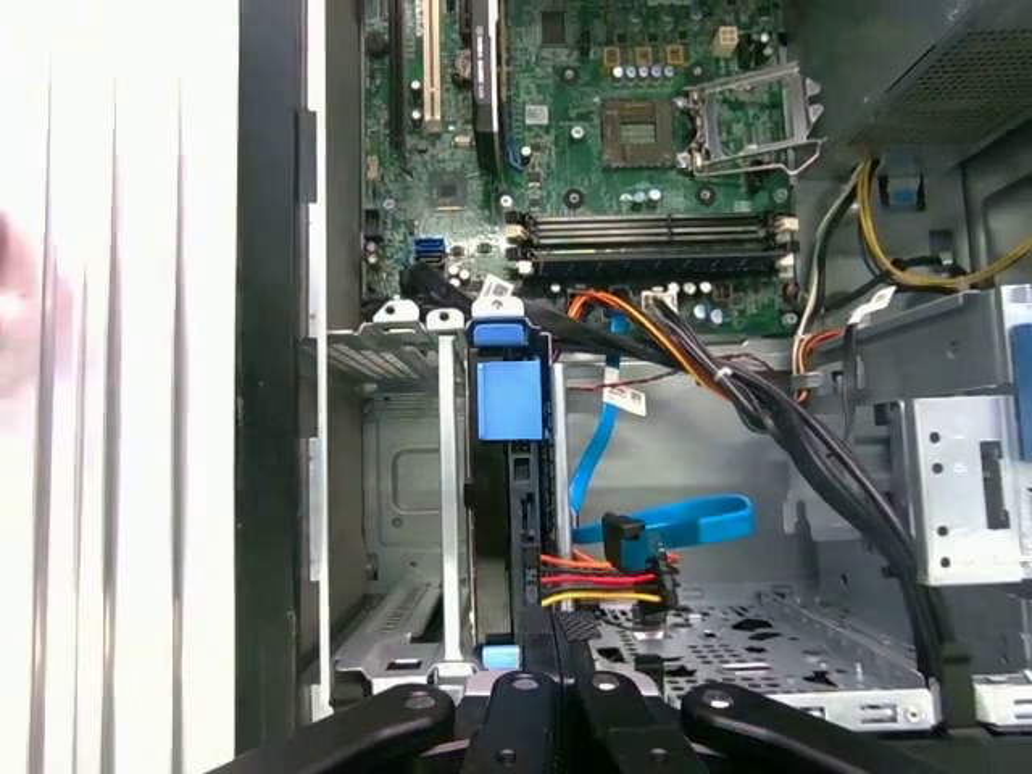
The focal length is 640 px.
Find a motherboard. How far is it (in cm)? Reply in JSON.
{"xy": [560, 145], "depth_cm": 36.7}
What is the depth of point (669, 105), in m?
0.37
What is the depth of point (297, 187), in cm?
20.5
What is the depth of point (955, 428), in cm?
20.7
